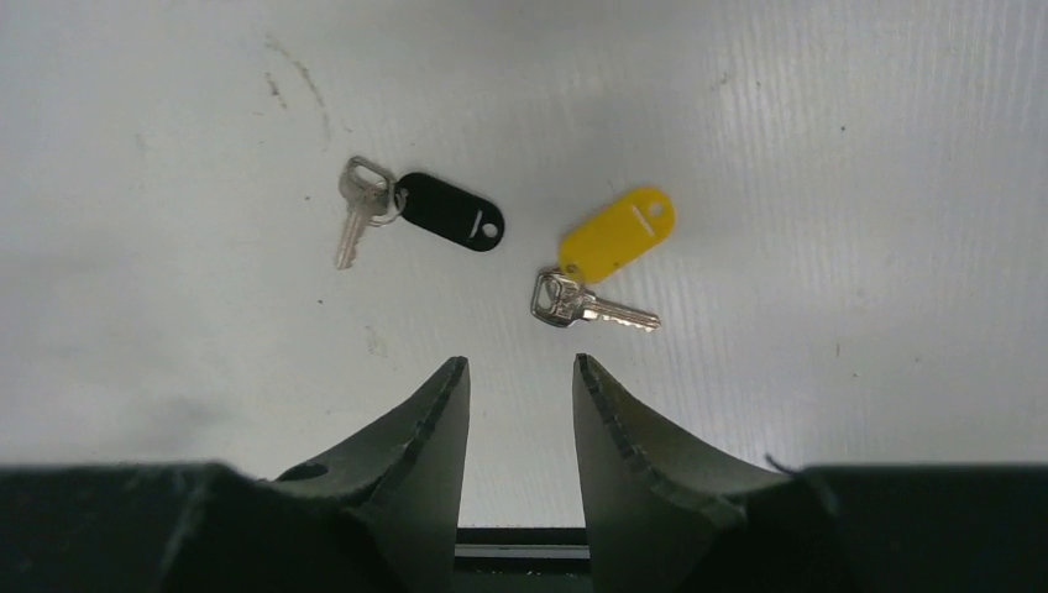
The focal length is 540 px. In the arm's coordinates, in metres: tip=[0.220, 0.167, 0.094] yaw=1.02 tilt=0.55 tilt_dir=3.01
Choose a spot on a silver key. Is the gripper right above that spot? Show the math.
Silver key: at (565, 305)
Spot straight below the gripper: (566, 278)
Offset right in the picture ≈ 0.000 m
Offset up in the picture ≈ -0.013 m
Picture right, in the arm's axes = (cos(yaw), sin(yaw)) = (cos(1.02), sin(1.02)) = (0.523, 0.852)
Picture up, in the arm's axes = (-sin(yaw), cos(yaw)) = (-0.852, 0.523)
Move = offset right * picture right + offset up * picture up = 0.000 * (0.523, 0.852) + (-0.013) * (-0.852, 0.523) = (0.011, -0.007) m
Goal = tip + move = (0.220, 0.167) + (0.011, -0.007) = (0.231, 0.160) m
Length of the move = sqrt(0.011^2 + (-0.007)^2) = 0.013 m
Lined up (within 0.02 m)? 0.013 < 0.02, so yes
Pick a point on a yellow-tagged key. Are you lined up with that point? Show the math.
Yellow-tagged key: at (630, 227)
Spot straight below the gripper: (566, 278)
Offset right in the picture ≈ 0.024 m
Offset up in the picture ≈ 0.023 m
Picture right, in the arm's axes = (cos(yaw), sin(yaw)) = (cos(1.02), sin(1.02)) = (0.523, 0.852)
Picture up, in the arm's axes = (-sin(yaw), cos(yaw)) = (-0.852, 0.523)
Move = offset right * picture right + offset up * picture up = 0.024 * (0.523, 0.852) + 0.023 * (-0.852, 0.523) = (-0.007, 0.032) m
Goal = tip + move = (0.220, 0.167) + (-0.007, 0.032) = (0.213, 0.199) m
Length of the move = sqrt((-0.007)^2 + 0.032^2) = 0.033 m
Lined up (within 0.02 m)? 0.033 >= 0.02, so no
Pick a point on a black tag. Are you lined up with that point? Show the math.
Black tag: at (452, 213)
Spot straight below the gripper: (566, 278)
Offset right in the picture ≈ -0.047 m
Offset up in the picture ≈ 0.025 m
Picture right, in the arm's axes = (cos(yaw), sin(yaw)) = (cos(1.02), sin(1.02)) = (0.523, 0.852)
Picture up, in the arm's axes = (-sin(yaw), cos(yaw)) = (-0.852, 0.523)
Move = offset right * picture right + offset up * picture up = -0.047 * (0.523, 0.852) + 0.025 * (-0.852, 0.523) = (-0.046, -0.027) m
Goal = tip + move = (0.220, 0.167) + (-0.046, -0.027) = (0.174, 0.140) m
Length of the move = sqrt((-0.046)^2 + (-0.027)^2) = 0.053 m
Lined up (within 0.02 m)? 0.053 >= 0.02, so no
